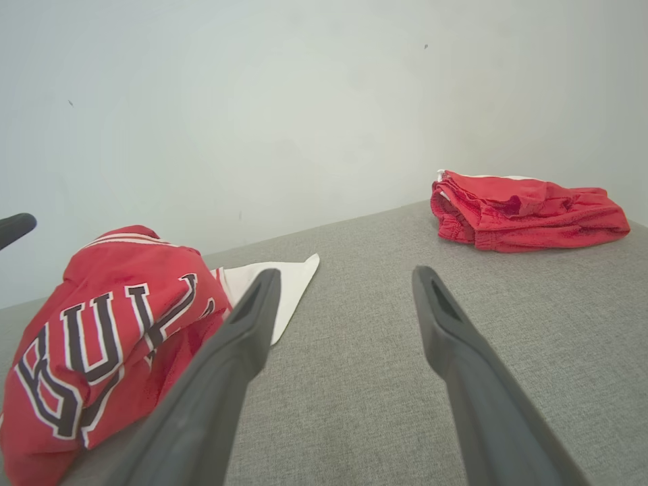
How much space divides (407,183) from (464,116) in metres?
0.156

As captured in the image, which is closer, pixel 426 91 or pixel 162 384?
pixel 162 384

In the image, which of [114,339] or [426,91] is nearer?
[114,339]

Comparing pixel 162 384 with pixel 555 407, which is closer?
pixel 555 407

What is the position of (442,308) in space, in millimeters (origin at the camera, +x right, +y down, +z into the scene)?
(34, 18, 91)

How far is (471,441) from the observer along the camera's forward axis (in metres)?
0.060

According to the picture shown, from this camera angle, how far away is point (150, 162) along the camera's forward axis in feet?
2.003

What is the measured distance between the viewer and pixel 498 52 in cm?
55.9

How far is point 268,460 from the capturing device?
185mm

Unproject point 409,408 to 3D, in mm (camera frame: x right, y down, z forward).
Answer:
(51, 100, 189)

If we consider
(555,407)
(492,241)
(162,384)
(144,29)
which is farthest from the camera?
(144,29)

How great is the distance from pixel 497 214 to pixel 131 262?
303mm

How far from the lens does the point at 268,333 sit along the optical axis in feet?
0.307

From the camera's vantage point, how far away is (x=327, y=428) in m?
0.192

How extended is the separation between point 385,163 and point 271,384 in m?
0.489

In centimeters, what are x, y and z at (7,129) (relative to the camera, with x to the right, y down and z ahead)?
(-51.8, -18.6, 58.3)

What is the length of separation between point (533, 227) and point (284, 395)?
0.253 m

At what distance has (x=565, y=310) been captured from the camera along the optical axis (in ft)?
0.731

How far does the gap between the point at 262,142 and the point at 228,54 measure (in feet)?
0.454

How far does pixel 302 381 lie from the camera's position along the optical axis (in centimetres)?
22.6

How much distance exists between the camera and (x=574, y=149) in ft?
2.023

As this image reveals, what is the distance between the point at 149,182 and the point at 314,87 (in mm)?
334

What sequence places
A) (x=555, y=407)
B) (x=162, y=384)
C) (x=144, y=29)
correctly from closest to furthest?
(x=555, y=407), (x=162, y=384), (x=144, y=29)
